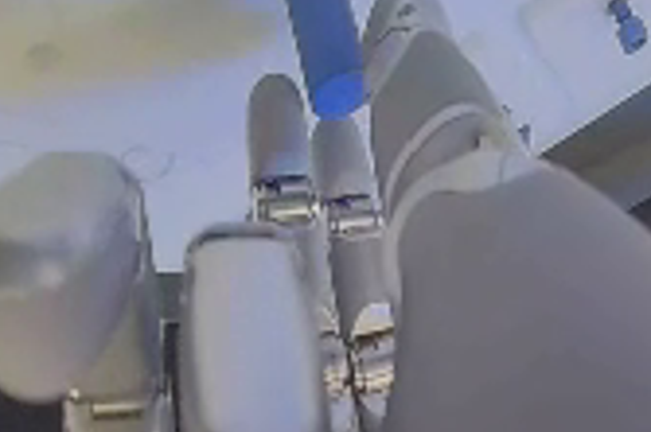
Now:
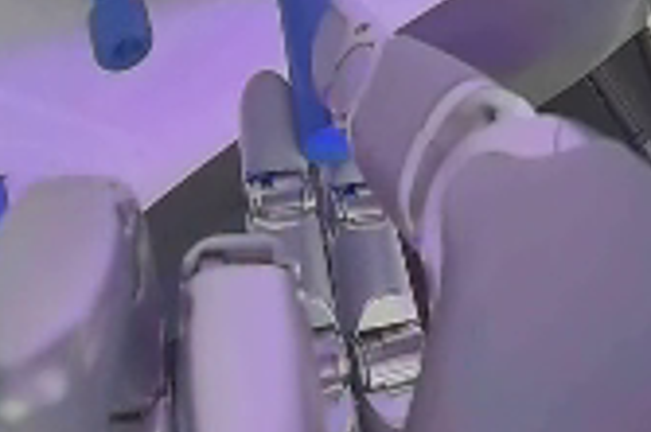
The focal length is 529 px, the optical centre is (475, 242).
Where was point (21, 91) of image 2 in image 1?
[543, 60]
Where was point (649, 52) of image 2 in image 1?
out of view
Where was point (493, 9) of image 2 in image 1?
out of view
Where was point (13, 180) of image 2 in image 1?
[506, 115]
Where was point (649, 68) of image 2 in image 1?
out of view
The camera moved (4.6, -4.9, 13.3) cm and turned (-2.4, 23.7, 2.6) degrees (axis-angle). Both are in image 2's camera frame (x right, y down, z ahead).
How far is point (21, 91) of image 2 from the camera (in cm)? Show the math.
Match in image 1: (543, 60)
Lens distortion: too large to triangulate
Estimated depth ≈ 10.7 cm
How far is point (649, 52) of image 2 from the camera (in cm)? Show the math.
Match in image 1: out of view, so can't triangulate
Estimated depth ≈ 68.5 cm
